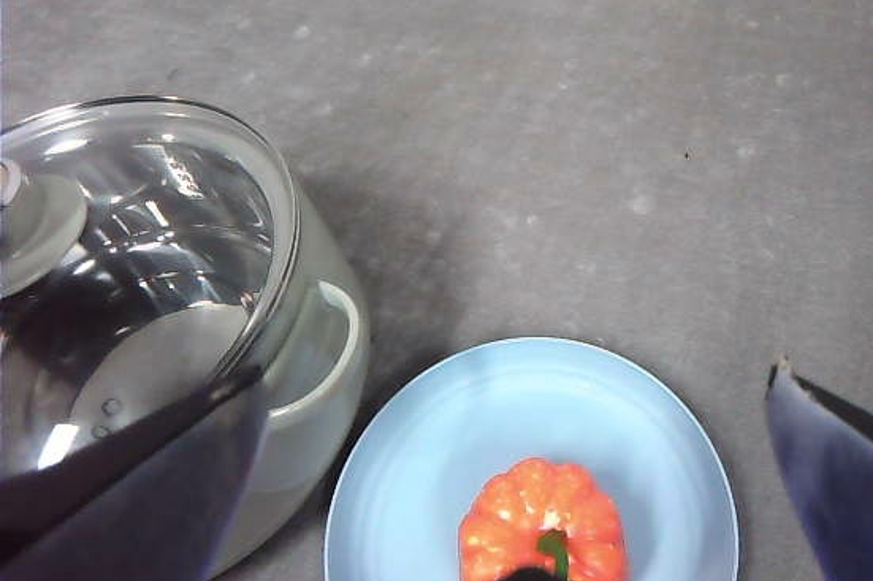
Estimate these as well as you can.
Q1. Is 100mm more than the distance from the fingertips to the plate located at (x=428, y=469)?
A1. No.

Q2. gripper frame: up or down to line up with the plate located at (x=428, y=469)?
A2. Down.

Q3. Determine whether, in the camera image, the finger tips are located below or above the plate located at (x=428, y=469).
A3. Above.

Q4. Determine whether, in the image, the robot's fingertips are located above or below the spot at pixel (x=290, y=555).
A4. Above.

